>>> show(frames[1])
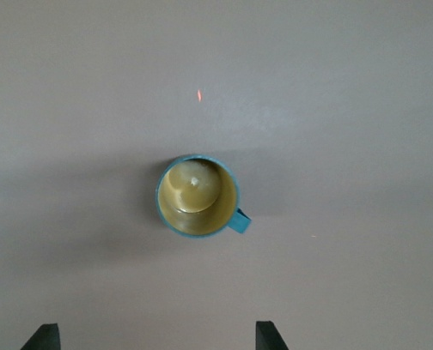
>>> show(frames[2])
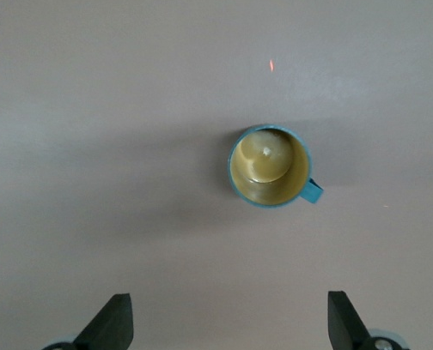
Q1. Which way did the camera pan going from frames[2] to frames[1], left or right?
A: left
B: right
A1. B

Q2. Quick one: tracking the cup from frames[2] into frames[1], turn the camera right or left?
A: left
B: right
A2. A

